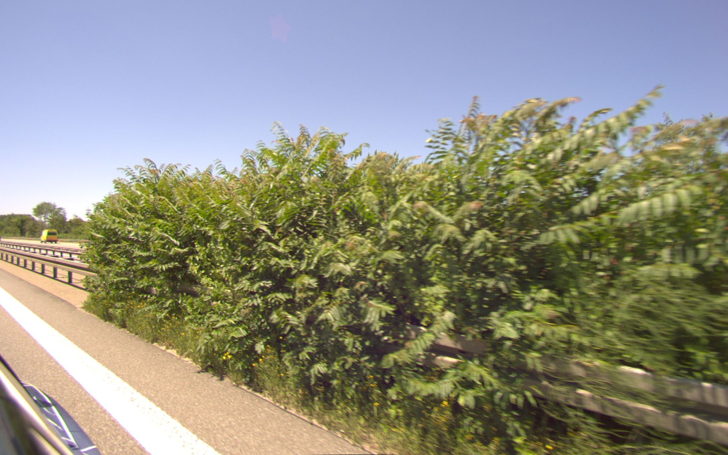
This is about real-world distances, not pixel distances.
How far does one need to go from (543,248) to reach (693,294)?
822 mm

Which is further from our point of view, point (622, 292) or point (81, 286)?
point (81, 286)

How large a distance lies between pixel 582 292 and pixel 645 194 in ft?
2.09

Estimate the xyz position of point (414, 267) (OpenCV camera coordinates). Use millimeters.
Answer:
(433, 305, 2900)

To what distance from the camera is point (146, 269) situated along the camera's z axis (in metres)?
17.3

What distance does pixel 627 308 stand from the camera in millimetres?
2078

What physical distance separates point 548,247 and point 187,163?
564 cm

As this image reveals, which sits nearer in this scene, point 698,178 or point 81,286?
point 698,178

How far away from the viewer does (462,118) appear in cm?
337

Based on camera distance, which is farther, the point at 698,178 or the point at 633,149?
the point at 633,149

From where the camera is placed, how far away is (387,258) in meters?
2.88

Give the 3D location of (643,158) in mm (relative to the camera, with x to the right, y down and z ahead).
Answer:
(1439, -332, 1908)

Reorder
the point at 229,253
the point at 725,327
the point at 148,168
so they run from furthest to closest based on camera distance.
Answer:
the point at 148,168, the point at 229,253, the point at 725,327

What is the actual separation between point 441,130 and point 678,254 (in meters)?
1.98

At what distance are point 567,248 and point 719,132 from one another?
974mm

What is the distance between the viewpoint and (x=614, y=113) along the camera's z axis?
8.26 ft

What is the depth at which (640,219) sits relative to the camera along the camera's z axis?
2014mm

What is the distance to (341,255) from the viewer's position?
3.19m

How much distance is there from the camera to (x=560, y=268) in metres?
2.37

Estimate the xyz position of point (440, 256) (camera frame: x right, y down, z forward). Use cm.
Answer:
(67, 24, 310)

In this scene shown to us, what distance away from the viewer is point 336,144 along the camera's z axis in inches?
141

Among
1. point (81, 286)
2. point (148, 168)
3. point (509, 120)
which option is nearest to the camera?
point (509, 120)

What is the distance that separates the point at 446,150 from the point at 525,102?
962 millimetres
